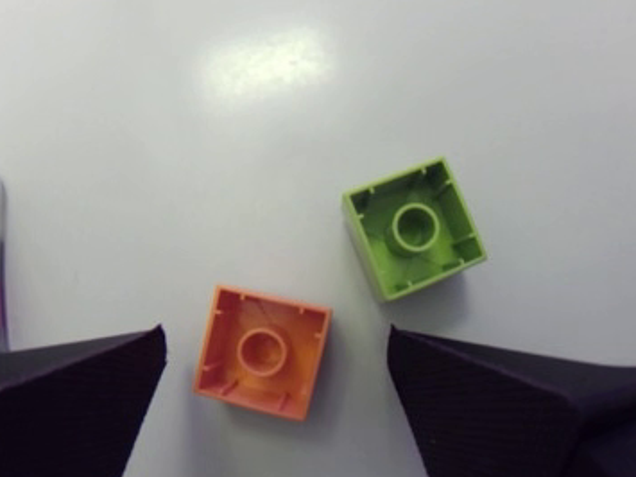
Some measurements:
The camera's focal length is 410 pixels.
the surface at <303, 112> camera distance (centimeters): 13.7
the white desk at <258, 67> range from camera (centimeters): 14.0
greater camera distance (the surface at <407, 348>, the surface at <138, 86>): surface at <138, 86>
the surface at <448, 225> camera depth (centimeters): 11.9
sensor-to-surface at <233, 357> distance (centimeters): 11.3
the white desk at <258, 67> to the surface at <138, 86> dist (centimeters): 4.9
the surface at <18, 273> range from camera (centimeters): 13.1
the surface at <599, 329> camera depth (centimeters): 12.4
